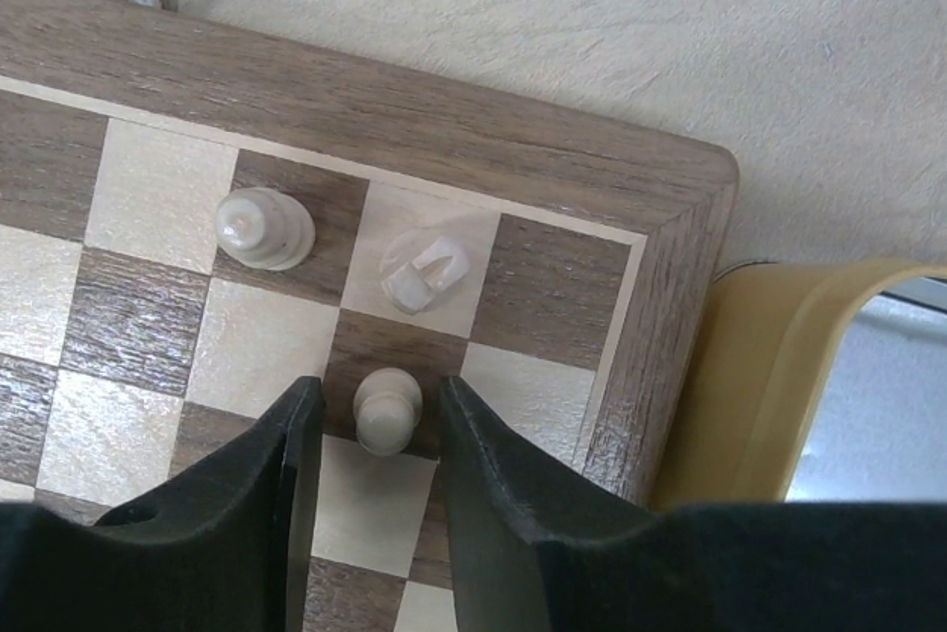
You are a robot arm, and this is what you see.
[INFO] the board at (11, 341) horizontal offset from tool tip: left 0.087 metres
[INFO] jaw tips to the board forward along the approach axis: 0.011 metres
